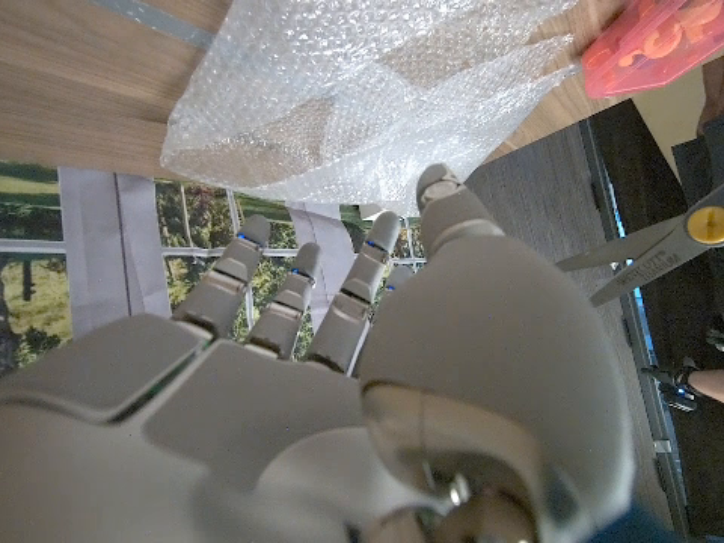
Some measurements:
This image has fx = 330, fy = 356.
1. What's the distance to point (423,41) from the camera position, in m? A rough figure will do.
Somewhere near 0.34 m.
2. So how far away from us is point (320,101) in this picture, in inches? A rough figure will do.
Maybe 16 in.
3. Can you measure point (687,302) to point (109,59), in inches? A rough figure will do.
The distance is about 79 in.
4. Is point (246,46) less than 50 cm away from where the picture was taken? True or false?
true
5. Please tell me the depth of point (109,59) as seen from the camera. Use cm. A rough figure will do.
Close to 29 cm.
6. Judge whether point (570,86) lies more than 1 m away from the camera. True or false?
false
